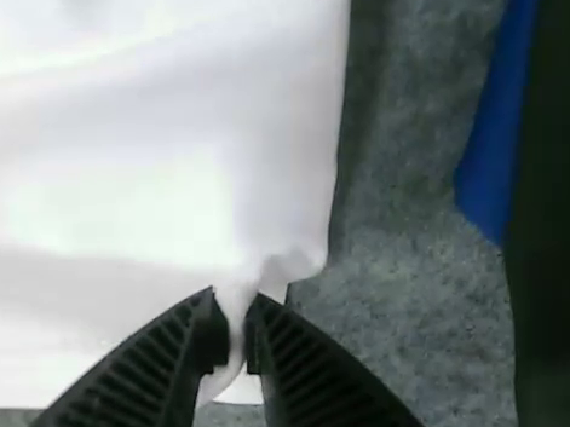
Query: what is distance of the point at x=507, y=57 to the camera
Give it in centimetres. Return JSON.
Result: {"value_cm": 10.2}
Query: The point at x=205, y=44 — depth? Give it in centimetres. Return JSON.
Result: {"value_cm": 10.7}
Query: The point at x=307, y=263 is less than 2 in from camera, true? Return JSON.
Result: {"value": false}
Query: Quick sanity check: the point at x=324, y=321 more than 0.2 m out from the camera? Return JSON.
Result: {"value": false}
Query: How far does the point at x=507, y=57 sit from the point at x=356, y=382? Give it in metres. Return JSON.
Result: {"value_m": 0.065}
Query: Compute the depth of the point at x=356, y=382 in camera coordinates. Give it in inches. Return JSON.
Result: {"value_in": 4.0}
